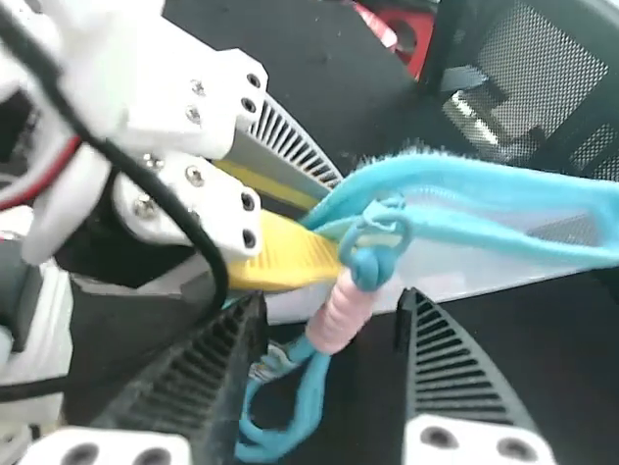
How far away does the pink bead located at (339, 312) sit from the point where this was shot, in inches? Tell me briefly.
Depth: 6.3 inches.
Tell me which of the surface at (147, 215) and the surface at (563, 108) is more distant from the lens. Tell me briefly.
The surface at (563, 108) is the more distant one.
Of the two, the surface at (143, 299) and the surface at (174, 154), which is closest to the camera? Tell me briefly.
The surface at (174, 154), I think.
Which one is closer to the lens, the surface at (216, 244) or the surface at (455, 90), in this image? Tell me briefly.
The surface at (216, 244), by the look of it.
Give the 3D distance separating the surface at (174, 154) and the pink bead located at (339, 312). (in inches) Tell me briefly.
I'd say 3.4 inches.
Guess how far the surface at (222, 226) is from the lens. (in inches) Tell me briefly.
Around 4.1 inches.
